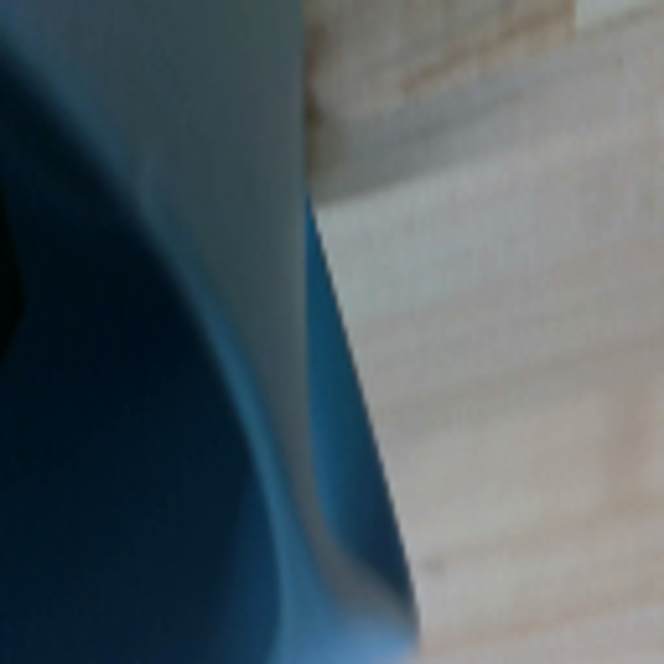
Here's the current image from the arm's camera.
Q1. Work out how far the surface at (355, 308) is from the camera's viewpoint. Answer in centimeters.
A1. Approx. 15.7 cm.

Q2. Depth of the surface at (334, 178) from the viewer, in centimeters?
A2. Approx. 14.1 cm.

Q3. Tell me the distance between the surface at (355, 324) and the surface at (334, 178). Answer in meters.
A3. Approx. 0.030 m.

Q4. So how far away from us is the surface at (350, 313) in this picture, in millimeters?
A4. Approx. 157 mm.

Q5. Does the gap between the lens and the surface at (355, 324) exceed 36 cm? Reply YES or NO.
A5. NO.

